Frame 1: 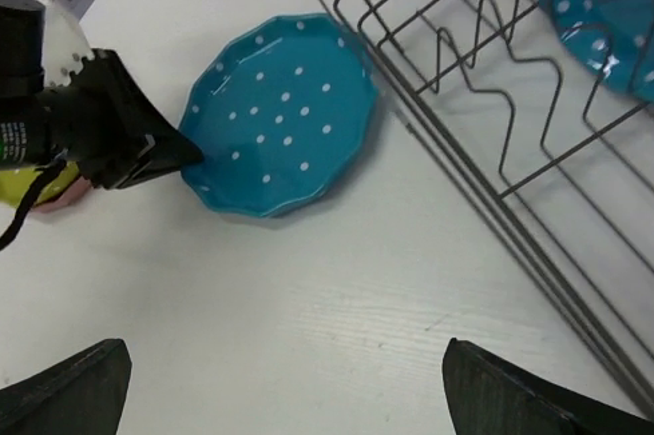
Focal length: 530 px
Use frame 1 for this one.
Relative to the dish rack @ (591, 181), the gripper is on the left.
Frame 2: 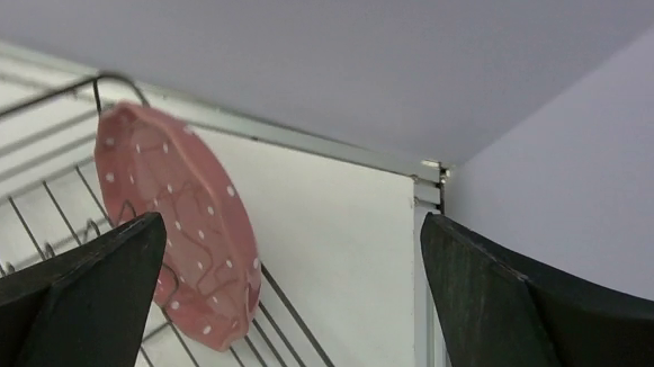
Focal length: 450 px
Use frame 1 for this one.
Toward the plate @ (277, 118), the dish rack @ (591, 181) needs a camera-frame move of 206 millimeters left, 78 millimeters up and 126 millimeters forward.
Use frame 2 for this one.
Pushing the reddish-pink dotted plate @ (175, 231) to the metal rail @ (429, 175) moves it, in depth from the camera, farther
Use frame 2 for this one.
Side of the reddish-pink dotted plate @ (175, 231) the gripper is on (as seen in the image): right
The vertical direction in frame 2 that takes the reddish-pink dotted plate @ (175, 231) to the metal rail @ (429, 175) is up.
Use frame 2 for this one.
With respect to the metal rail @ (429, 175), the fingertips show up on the left side of the frame.
